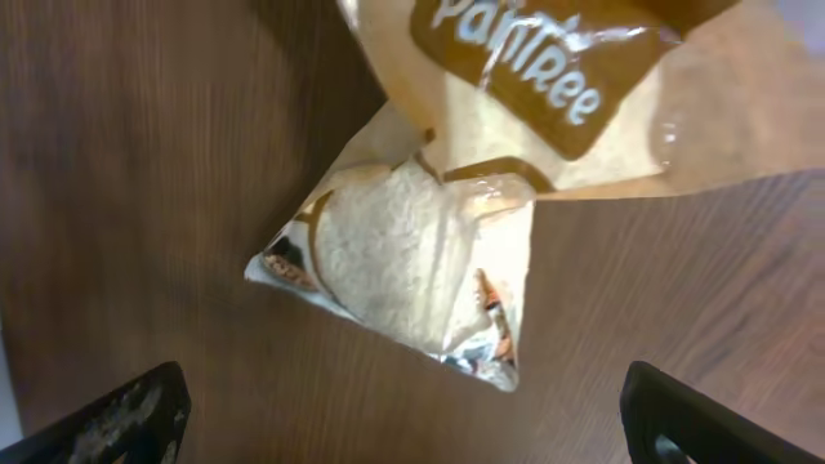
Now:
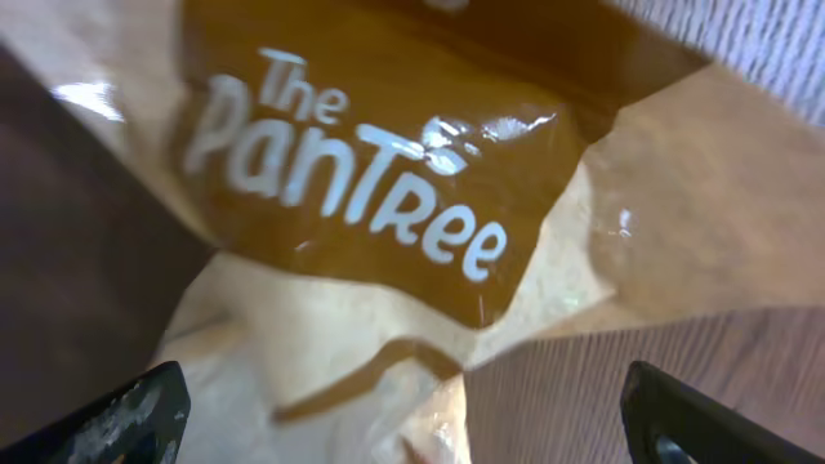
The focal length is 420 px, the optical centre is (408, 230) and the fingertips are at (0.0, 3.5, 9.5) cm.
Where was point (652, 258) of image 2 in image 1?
[690, 147]
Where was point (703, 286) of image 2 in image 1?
[722, 166]
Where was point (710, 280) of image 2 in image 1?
[728, 160]
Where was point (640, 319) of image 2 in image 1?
[674, 191]
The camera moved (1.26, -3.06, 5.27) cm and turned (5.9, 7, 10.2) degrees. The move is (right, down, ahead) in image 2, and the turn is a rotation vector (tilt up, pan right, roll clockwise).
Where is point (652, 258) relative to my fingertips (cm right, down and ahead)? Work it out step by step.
In image 1: (690, 147)
Lens distortion: small
Without the rotation = (690, 147) rotated by (-5.9, -7, -10.2) degrees = (603, 155)
Disparity in y = 155 - 258 = -103 px
Pixels from centre = 155 - 230 = -75 px
Depth = (focal length · move down - pixels from centre · move ahead) / disparity = (420 · (-3.06) - (-75) · 5.27) / (-103) = (-1285.2 - (-395.25)) / (-103) = -889.95 / (-103) = 8.6 cm
Right of the camera = (x - centre x) · depth / focal length = (652 - 408) · 8.6 / 420 = 5.0 cm
Down from the camera = (y - centre y) · depth / focal length = (258 - 230) · 8.6 / 420 = 0.6 cm
From the fingertips = (right, down, depth) - fingertips = (5.0, 0.6, 8.6) - (0.0, 3.5, 9.5) = (5.0, -2.9, -0.9) cm
Between the fingers? no
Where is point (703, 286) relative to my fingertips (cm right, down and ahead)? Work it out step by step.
In image 1: (722, 166)
Lens distortion: small
Without the rotation = (722, 166) rotated by (-5.9, -7, -10.2) degrees = (634, 167)
Disparity in y = 167 - 286 = -119 px
Pixels from centre = 167 - 230 = -63 px
Depth = (focal length · move down - pixels from centre · move ahead) / disparity = (420 · (-3.06) - (-63) · 5.27) / (-119) = (-1285.2 - (-332.01)) / (-119) = -953.19 / (-119) = 8.0 cm
Right of the camera = (x - centre x) · depth / focal length = (703 - 408) · 8.0 / 420 = 5.6 cm
Down from the camera = (y - centre y) · depth / focal length = (286 - 230) · 8.0 / 420 = 1.1 cm
From the fingertips = (right, down, depth) - fingertips = (5.6, 1.1, 8.0) - (0.0, 3.5, 9.5) = (5.6, -2.4, -1.5) cm
Between the fingers? no
